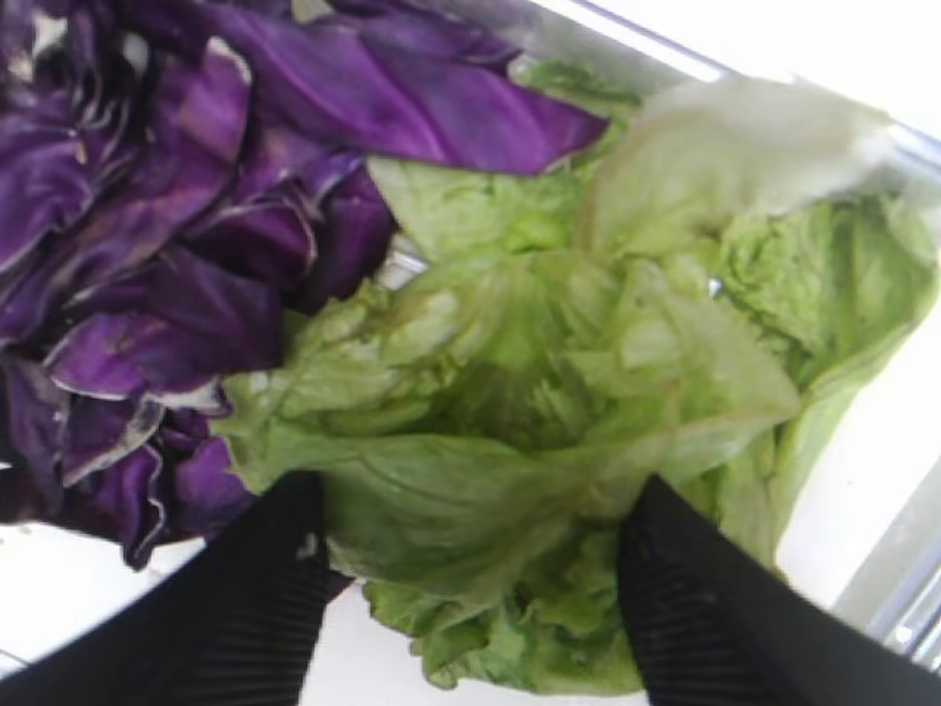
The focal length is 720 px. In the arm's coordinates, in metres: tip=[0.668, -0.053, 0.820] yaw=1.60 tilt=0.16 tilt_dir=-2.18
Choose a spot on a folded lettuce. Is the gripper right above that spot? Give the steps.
Folded lettuce: at (544, 383)
Spot straight below the gripper: (473, 529)
Gap right in the image ≈ 0.011 m
Gap up in the image ≈ 0.020 m
Image right, in the arm's axes = (cos(yaw), sin(yaw)) = (cos(1.60), sin(1.60)) = (-0.029, 1.000)
Image up, in the arm's axes = (-sin(yaw), cos(yaw)) = (-1.000, -0.029)
Move = gap right · image right + gap up · image up = 0.011 · (-0.029, 1.000) + 0.020 · (-1.000, -0.029) = (-0.020, 0.010) m
Target = tip + move = (0.668, -0.053) + (-0.020, 0.010) = (0.648, -0.043) m
Length of the move = √((-0.020)² + 0.010²) = 0.022 m
Lined up (within 0.02 m)? 0.022 ≥ 0.02, so no
